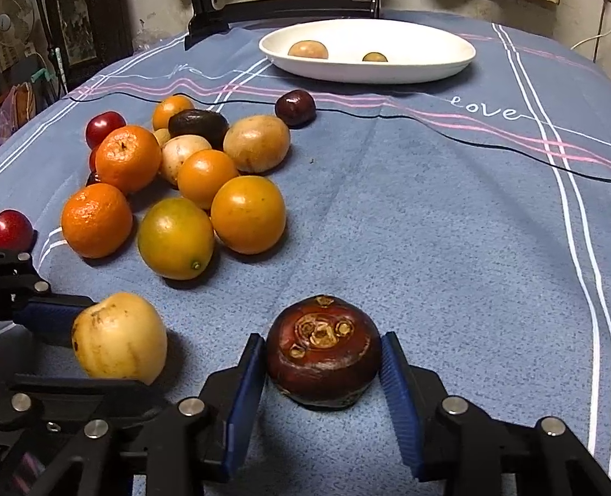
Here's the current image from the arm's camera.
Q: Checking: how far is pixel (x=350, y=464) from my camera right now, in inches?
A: about 3.9 inches
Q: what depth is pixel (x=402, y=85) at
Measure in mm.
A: about 296 millimetres
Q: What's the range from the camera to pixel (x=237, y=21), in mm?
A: about 540 millimetres
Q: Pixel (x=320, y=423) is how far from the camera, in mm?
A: about 110 millimetres
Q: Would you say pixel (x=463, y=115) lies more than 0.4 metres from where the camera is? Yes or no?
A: no
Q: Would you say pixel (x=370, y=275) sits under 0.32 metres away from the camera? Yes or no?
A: yes
